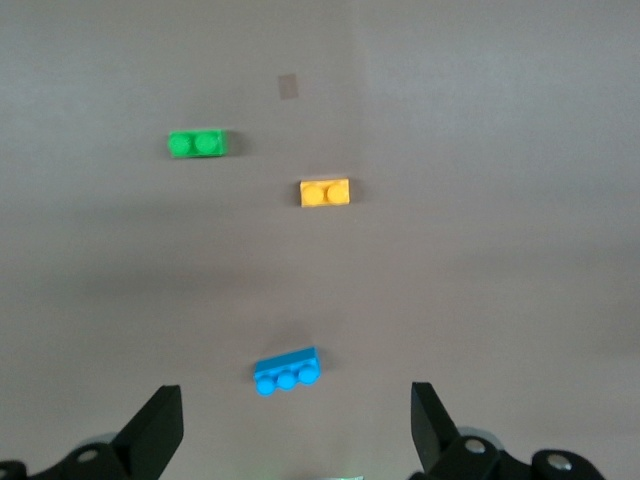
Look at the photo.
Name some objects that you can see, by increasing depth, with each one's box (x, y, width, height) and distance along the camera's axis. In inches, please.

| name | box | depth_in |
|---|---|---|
| green toy brick | [167, 130, 61, 28] | 18.3 |
| yellow toy brick | [300, 178, 50, 29] | 19.5 |
| blue toy brick | [254, 347, 67, 49] | 22.6 |

